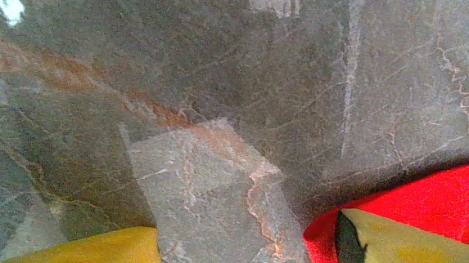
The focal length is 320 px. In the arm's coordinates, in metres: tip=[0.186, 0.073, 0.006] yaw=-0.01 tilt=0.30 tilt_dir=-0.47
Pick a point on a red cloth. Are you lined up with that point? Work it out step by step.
Red cloth: at (460, 204)
Spot straight below the gripper: (245, 222)
Offset right in the image ≈ 0.069 m
Offset up in the image ≈ -0.004 m
Image right, in the arm's axes = (cos(yaw), sin(yaw)) = (cos(-0.01), sin(-0.01)) = (1.000, -0.010)
Image up, in the arm's axes = (-sin(yaw), cos(yaw)) = (0.010, 1.000)
Move = offset right * image right + offset up * image up = 0.069 * (1.000, -0.010) + (-0.004) * (0.010, 1.000) = (0.069, -0.005) m
Goal = tip + move = (0.186, 0.073) + (0.069, -0.005) = (0.255, 0.068) m
Distance to move = sqrt(0.069^2 + (-0.005)^2) = 0.069 m
Lined up (within 0.02 m)? 0.069 >= 0.02, so no
